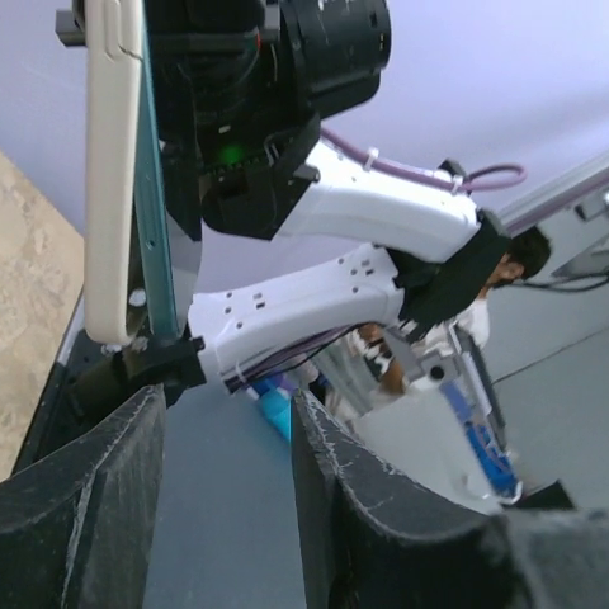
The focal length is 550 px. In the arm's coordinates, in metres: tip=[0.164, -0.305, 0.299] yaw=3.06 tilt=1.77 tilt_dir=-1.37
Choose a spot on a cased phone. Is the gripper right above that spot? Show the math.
Cased phone: at (114, 165)
Spot straight below the gripper: left of the image
Error right in the image ≈ -0.064 m, after correcting for the viewing angle (in raw pixels, the point is right of the landing spot)
Error up in the image ≈ 0.014 m
Image right, in the arm's axes = (cos(yaw), sin(yaw)) = (cos(3.06), sin(3.06)) = (-0.997, 0.082)
Image up, in the arm's axes = (-sin(yaw), cos(yaw)) = (-0.082, -0.997)
Move = error right × image right + error up × image up = -0.064 × (-0.997, 0.082) + 0.014 × (-0.082, -0.997) = (0.063, -0.019) m
New position = tip + move = (0.164, -0.305) + (0.063, -0.019) = (0.227, -0.324) m
Length of the move = √(0.063² + (-0.019)²) = 0.066 m
Lined up (within 0.02 m)? 0.066 ≥ 0.02, so no
